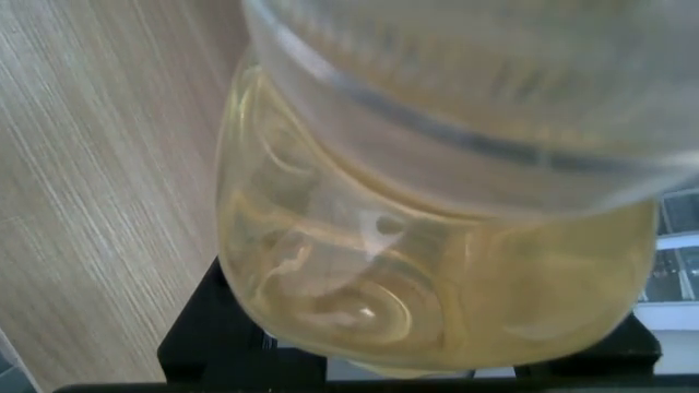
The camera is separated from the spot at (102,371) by 27.9 centimeters.
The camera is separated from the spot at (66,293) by 27.0 centimeters.
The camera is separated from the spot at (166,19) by 37.9 centimeters.
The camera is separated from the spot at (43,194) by 27.1 centimeters.
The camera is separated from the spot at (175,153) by 35.4 centimeters.
